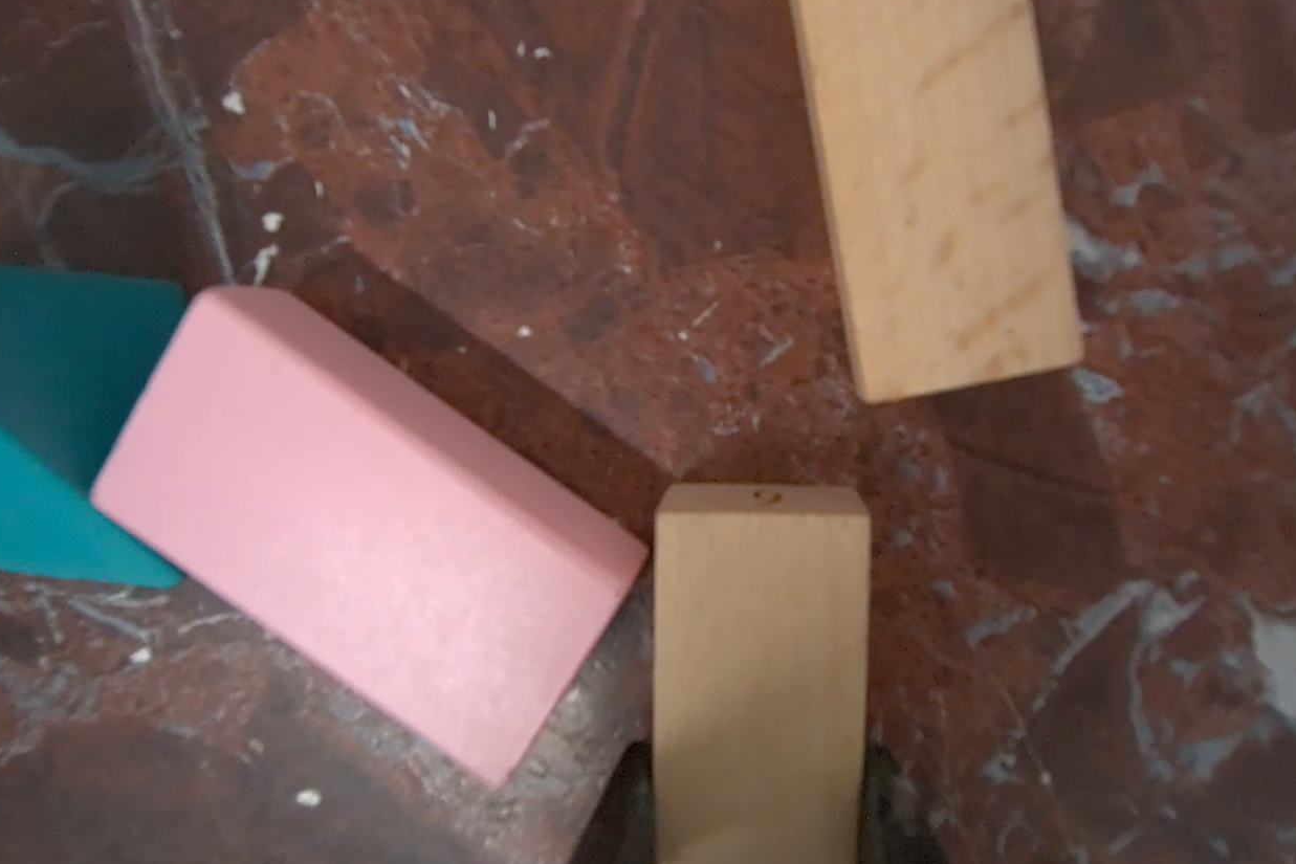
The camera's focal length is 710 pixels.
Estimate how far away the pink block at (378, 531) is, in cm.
8.1
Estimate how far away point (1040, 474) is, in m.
0.095
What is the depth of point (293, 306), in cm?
9.1
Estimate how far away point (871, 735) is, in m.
0.098
